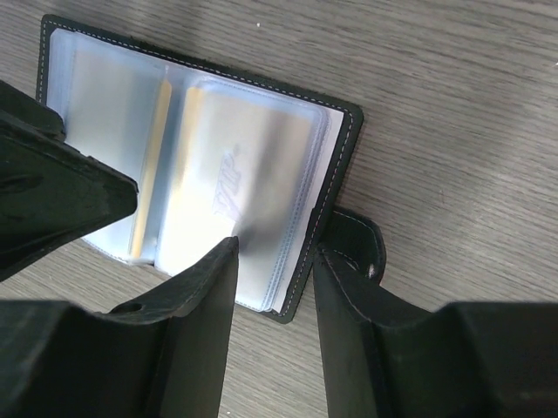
Input: What distance is the card holder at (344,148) from the camera at? A rough figure will do.
Output: approximately 0.13 m
Input: what sideways move puts the gripper in line with the card holder? A rough figure will do.
Output: right 0.03 m
